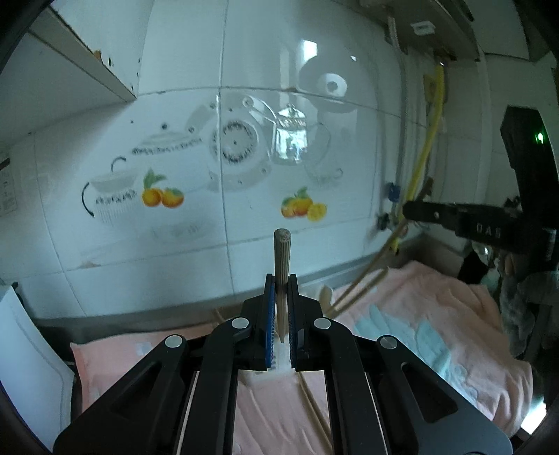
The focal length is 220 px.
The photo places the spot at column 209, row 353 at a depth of 0.060 m.
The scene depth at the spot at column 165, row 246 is 0.308 m.
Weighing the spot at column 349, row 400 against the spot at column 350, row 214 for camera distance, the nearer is the spot at column 349, row 400.
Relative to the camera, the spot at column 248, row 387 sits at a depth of 0.307 m.
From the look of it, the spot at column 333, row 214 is 0.431 m from the camera.
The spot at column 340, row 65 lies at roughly 0.314 m from the camera.
